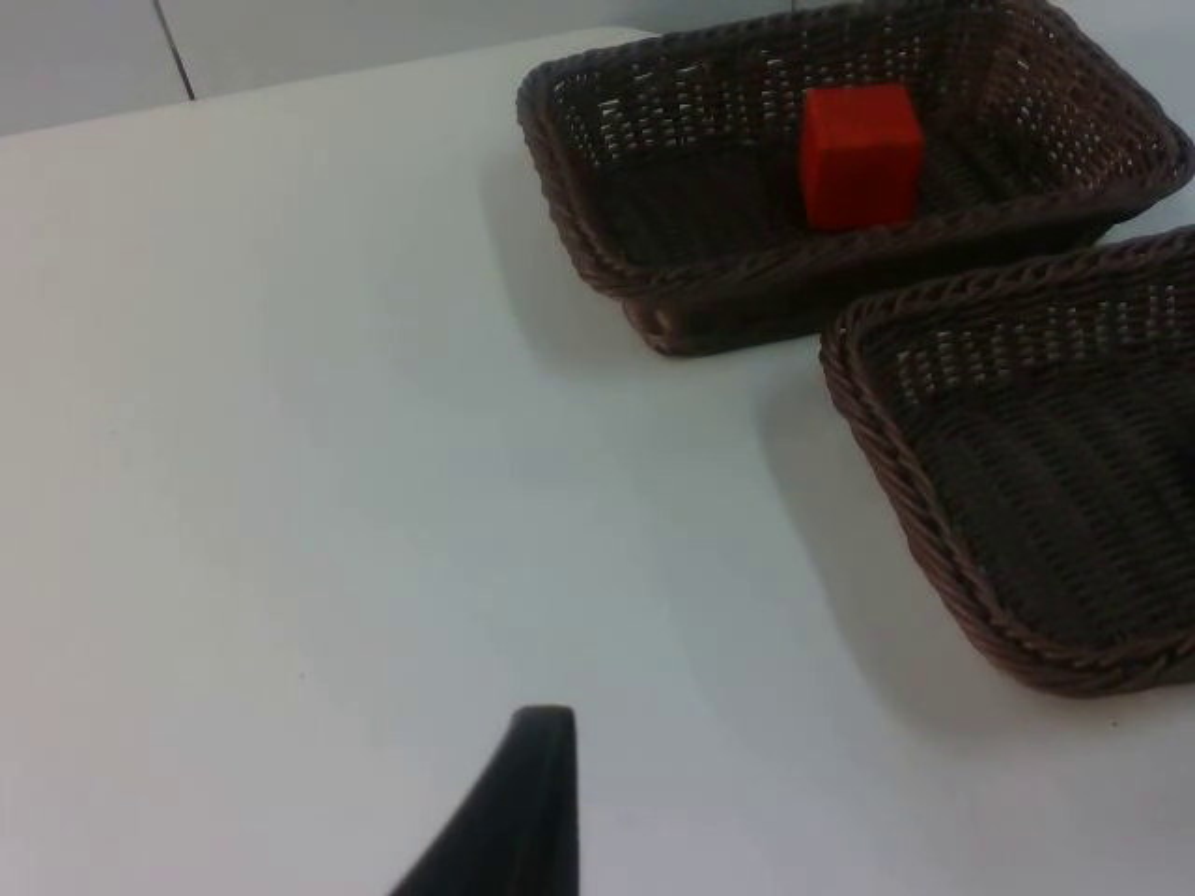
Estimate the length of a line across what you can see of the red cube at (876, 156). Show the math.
True span ≈ 5.8 cm
Opposite edges: (800, 156), (921, 156)
Span in pixels = 921 − 800 = 121 px
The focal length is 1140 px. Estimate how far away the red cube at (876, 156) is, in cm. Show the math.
Distance = focal length × true span / span in pixels = 1140 × 5.8 / 121 = 54.6 cm
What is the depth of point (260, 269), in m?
0.613
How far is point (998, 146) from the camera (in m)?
0.622
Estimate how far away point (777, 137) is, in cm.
63.4
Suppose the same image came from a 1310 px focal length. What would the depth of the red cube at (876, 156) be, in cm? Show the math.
Distance = focal length × true span / span in pixels = 1310 × 5.8 / 121 = 62.8 cm
